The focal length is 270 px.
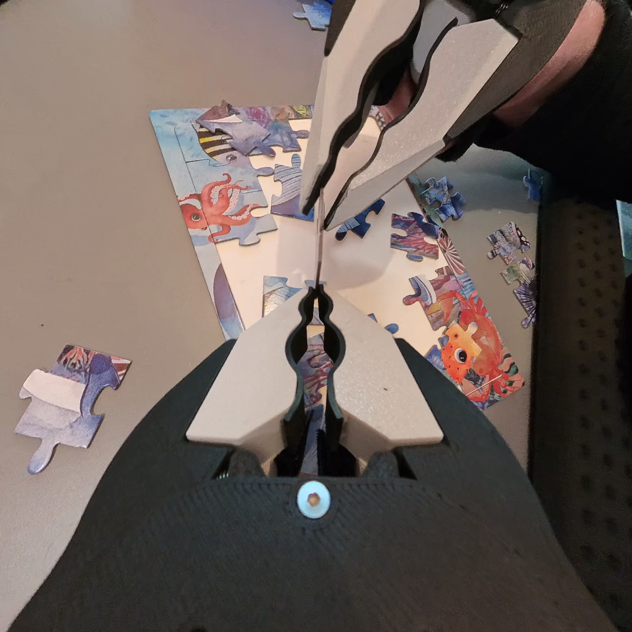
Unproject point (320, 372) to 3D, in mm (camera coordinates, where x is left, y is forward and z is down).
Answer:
(-3, 182, 39)

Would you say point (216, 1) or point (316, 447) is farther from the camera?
point (216, 1)

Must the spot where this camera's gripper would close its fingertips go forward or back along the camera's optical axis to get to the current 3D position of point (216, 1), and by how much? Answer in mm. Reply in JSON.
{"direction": "forward", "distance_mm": 97}

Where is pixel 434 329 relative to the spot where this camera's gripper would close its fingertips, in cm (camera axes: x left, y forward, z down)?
(-9.7, 6.5, 2.6)

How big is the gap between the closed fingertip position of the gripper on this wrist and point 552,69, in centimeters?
21.9

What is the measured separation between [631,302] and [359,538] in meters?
0.382

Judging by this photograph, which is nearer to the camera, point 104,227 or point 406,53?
point 406,53

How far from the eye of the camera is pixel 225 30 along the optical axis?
0.242 metres

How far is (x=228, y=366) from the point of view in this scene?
0.274 ft

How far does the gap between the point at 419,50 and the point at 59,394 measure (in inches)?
10.14

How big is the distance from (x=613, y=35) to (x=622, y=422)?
0.282 meters

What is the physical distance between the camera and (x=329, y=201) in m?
0.222

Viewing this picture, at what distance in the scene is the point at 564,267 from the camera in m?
0.253

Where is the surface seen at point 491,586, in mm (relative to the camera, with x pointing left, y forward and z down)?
(-26, 40, 40)

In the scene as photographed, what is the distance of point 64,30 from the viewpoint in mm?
198

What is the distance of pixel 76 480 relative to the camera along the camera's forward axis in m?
0.133

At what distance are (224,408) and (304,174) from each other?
0.384 feet

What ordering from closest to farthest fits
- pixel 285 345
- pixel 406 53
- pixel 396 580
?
pixel 396 580 < pixel 285 345 < pixel 406 53

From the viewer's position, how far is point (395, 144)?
118mm

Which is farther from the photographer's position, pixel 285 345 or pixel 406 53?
pixel 406 53

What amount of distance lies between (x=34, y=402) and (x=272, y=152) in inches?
8.84

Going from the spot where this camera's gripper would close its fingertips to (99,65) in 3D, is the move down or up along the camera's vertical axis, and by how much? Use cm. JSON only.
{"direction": "up", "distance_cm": 17.2}

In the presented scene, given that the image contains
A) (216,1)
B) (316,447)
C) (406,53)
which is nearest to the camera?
(406,53)

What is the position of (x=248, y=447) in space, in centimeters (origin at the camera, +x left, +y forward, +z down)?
(1.6, 6.4, 3.2)

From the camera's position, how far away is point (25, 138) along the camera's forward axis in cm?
17.0

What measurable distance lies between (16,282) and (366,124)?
0.976 feet

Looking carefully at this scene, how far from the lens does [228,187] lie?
200 mm
